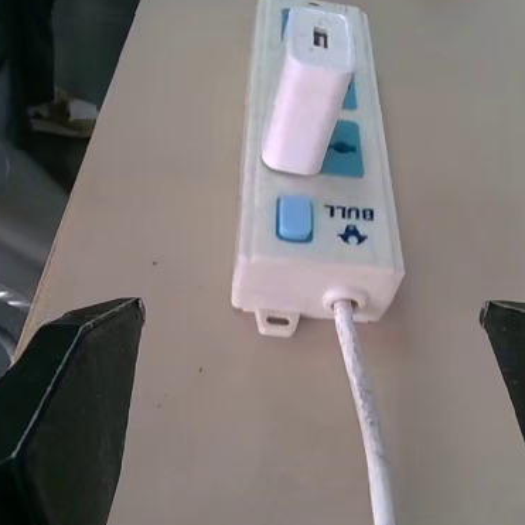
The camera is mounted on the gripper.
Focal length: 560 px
Query: How wide is the blue button where the fingers would close on it?
Result: 0.5 inches
Query: Estimate the distance from the camera to the blue button.
Result: 7.2 inches
